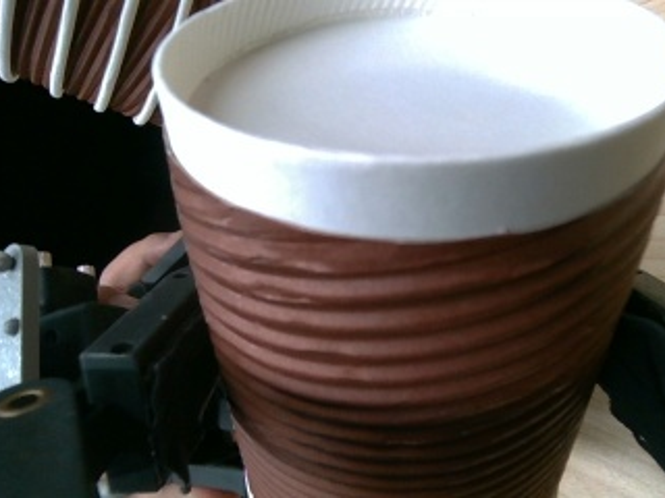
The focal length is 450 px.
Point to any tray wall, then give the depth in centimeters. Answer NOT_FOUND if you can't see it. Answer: NOT_FOUND
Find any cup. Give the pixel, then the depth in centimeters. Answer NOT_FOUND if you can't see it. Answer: x=422, y=281, 5 centimetres
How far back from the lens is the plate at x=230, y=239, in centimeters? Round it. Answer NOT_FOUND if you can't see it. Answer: NOT_FOUND
